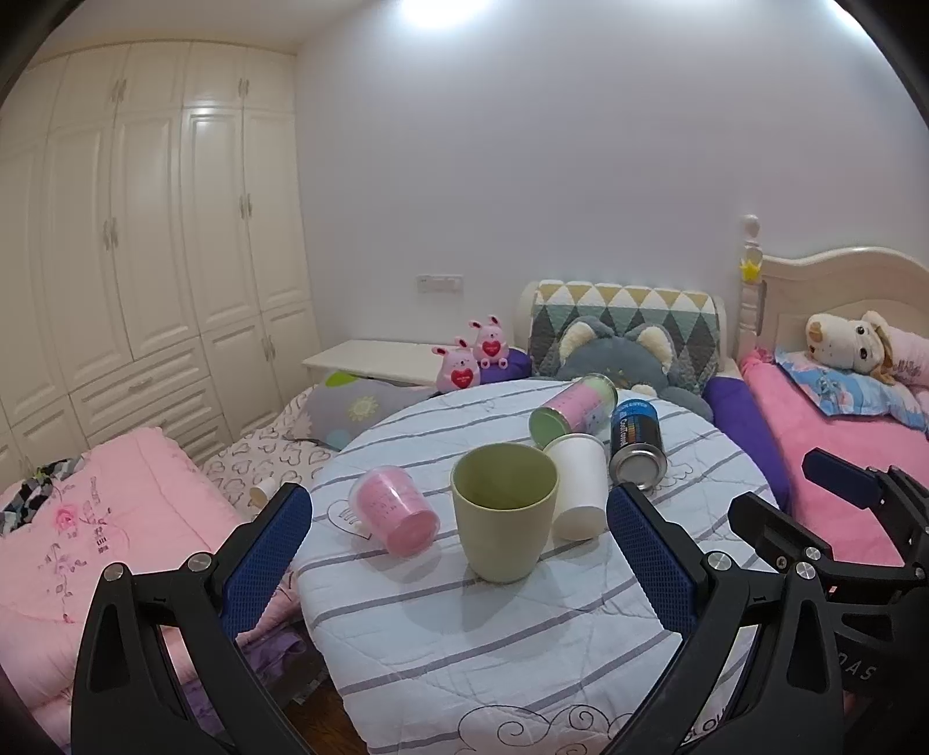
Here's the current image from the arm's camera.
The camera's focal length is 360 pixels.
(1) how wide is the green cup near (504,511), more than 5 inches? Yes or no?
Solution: no
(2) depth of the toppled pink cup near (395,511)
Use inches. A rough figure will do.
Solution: approximately 11 inches
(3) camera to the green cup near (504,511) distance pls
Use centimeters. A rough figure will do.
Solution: approximately 21 centimeters
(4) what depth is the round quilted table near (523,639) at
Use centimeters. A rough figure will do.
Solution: approximately 20 centimeters
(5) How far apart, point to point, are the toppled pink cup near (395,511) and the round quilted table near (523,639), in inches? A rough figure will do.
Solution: approximately 6 inches
